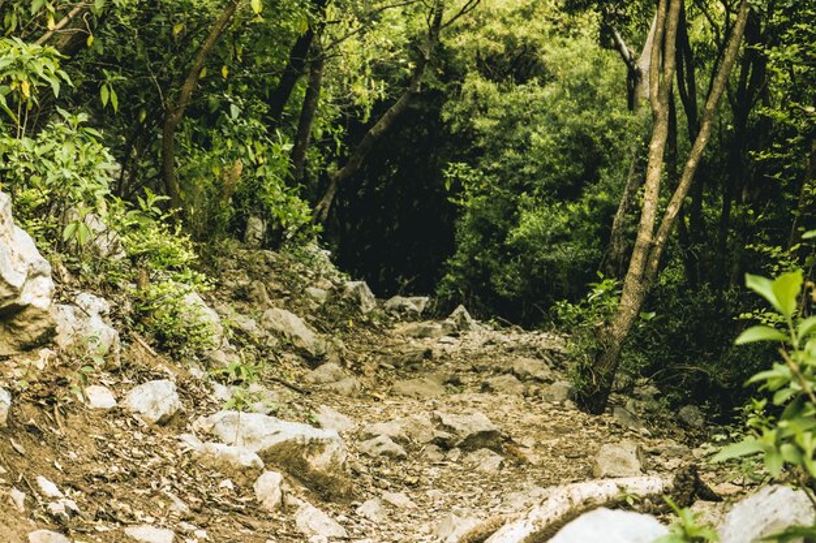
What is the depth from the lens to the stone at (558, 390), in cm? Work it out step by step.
Edges: (540, 392), (571, 392)
Physical span across the line of sight: about 33.0 cm
Apparent span = 571 - 540 = 31 px
Focal length: about 810 px
Distance from the camera = focal length * physical span / apparent span = 810 * 33.0 / 31 = 862.3 cm
